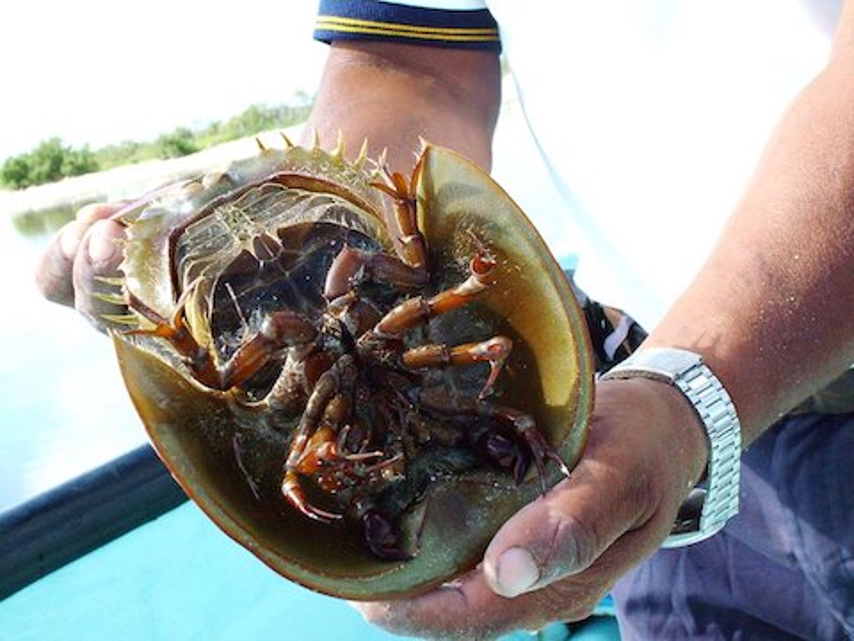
<question>Camera distance of the horseshoe crab shell near (447, 501)? Round it. Write numbers in words.</question>
<answer>forty-eight centimetres</answer>
<question>Which one is more distant from the lens: the point at (643, 56) or the silver wristwatch near (717, 431)?</question>
<answer>the point at (643, 56)</answer>
<question>How far into the scene is the horseshoe crab near (351, 362), counting from the camera? Round it. Write numbers in words.</question>
<answer>forty-nine centimetres</answer>
<question>is the point at (781, 506) nearer to camera compared to the point at (705, 298)
(Y/N)</question>
<answer>N</answer>
<question>What distance is the point at (212, 186) from the camera at? Round it. Write numbers in words.</question>
<answer>fifty-five centimetres</answer>
<question>How far do you reckon the point at (705, 298) is from the horseshoe crab near (351, 362)? Round it. Write numbers in words.</question>
<answer>thirteen centimetres</answer>
